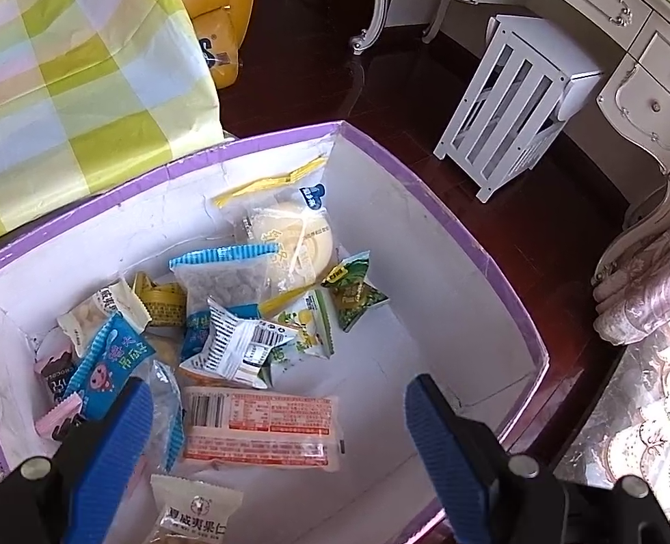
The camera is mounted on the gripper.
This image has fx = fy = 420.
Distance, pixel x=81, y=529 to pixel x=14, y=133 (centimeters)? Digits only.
26.4

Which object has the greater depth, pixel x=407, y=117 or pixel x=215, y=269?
pixel x=407, y=117

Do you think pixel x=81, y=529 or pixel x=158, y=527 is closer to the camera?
pixel x=81, y=529

